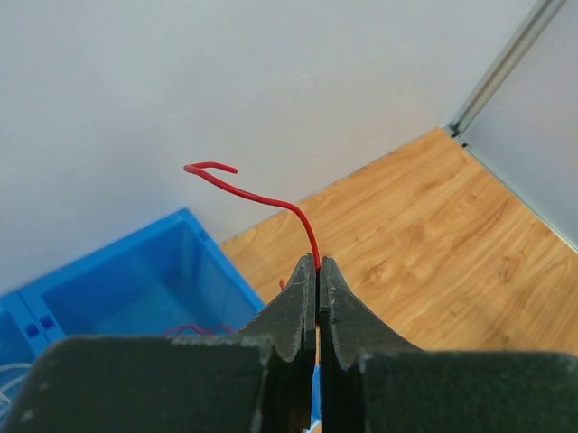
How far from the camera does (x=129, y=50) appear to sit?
0.755ft

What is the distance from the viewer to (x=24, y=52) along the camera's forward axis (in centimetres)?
19.8

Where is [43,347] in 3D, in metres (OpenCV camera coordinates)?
(-0.182, 0.098, 0.303)

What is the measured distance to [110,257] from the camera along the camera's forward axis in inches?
13.87

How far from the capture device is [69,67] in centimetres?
21.6

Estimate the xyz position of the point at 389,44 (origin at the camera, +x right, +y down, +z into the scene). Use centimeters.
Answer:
(10.7, -18.3, 40.7)

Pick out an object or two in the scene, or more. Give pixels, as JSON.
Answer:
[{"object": "thin red cable", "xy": [268, 201]}]

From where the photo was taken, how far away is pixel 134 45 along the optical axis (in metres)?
0.23

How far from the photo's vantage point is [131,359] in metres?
0.03

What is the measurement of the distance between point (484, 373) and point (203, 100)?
0.30 m

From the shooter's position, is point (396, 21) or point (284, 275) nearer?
point (396, 21)

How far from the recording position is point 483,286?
1.840 ft

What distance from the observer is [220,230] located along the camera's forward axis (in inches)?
19.02

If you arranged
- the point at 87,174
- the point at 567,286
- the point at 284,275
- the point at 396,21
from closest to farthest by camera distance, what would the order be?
the point at 87,174
the point at 396,21
the point at 284,275
the point at 567,286

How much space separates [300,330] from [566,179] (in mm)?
805

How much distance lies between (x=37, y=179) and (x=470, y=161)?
68.9 cm

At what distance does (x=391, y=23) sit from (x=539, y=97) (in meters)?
0.46

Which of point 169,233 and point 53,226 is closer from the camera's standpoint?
point 53,226
